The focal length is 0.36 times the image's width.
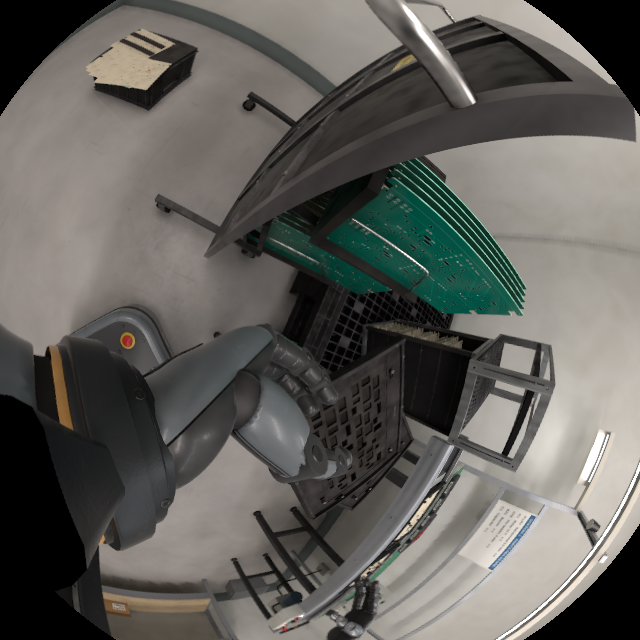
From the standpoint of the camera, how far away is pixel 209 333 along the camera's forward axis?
2.825 ft

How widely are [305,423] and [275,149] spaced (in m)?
0.937

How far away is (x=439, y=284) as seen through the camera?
295mm

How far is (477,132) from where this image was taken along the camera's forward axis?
6.1cm

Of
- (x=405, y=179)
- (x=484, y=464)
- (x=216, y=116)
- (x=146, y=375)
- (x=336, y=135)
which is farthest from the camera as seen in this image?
(x=484, y=464)

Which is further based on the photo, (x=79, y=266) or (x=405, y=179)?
(x=79, y=266)

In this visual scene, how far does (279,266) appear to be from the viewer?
0.995 meters

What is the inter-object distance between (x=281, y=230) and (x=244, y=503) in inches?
60.79

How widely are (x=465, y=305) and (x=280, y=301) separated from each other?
0.826 m

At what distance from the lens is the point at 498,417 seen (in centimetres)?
103.8

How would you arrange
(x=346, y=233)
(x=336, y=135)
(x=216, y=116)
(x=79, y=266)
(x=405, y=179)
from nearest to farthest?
(x=405, y=179), (x=336, y=135), (x=346, y=233), (x=79, y=266), (x=216, y=116)

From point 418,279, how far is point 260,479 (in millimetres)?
1389

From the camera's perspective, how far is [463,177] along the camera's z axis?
1105 millimetres

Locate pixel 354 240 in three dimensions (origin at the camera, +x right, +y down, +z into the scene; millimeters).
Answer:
(46, -105, 288)

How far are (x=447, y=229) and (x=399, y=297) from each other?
98.2 centimetres

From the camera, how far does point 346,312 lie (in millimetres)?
928

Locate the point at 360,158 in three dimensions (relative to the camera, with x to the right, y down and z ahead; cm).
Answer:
(2.5, -10.0, 11.5)

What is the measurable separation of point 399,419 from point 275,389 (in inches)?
17.46

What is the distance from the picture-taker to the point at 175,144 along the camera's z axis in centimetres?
60.5

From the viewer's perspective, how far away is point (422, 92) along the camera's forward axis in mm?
109

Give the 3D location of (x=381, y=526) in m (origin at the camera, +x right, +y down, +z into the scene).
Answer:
(0.236, 0.793, 0.602)

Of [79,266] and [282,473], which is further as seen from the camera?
[79,266]

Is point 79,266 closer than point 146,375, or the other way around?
point 146,375
